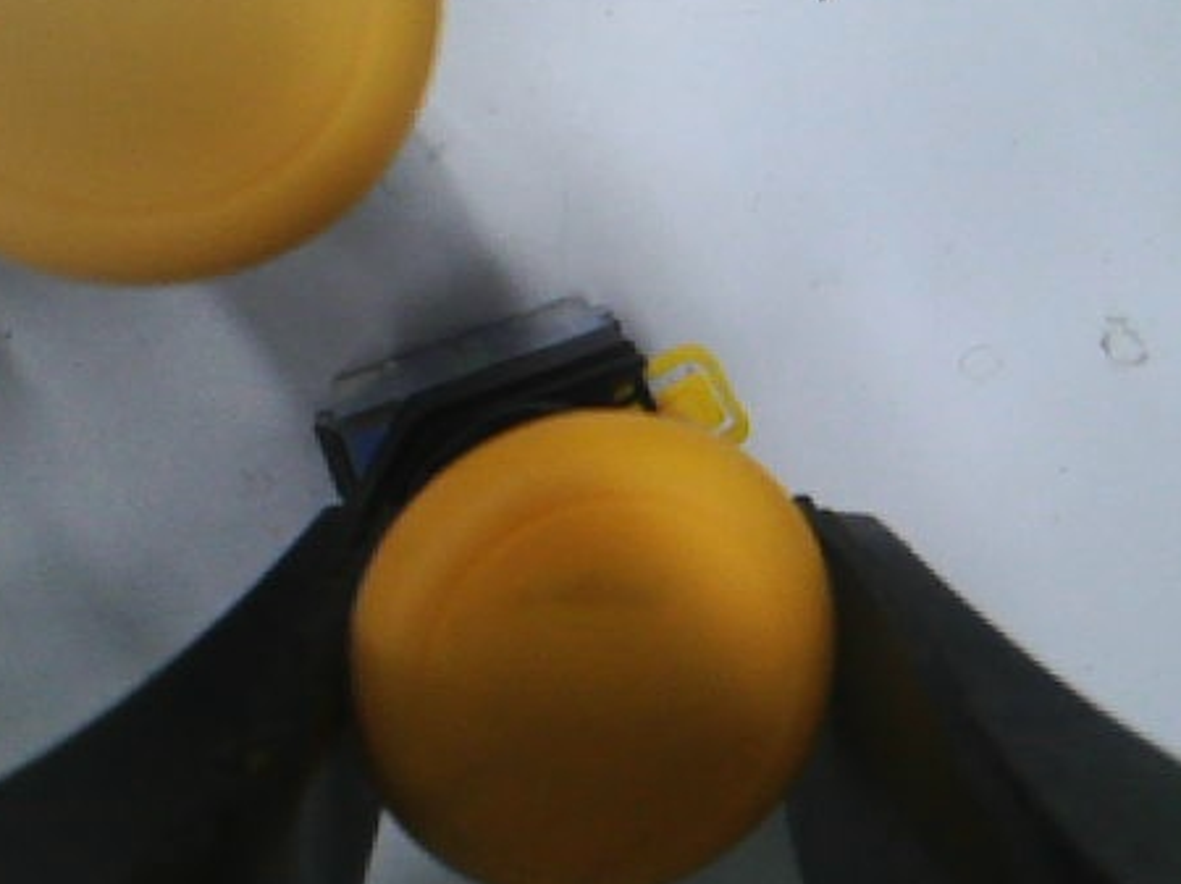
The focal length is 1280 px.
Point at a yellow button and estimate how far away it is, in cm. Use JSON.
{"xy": [594, 649], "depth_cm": 9.8}
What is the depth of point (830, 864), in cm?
11.0
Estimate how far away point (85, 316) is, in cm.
15.3
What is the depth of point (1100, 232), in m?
0.188
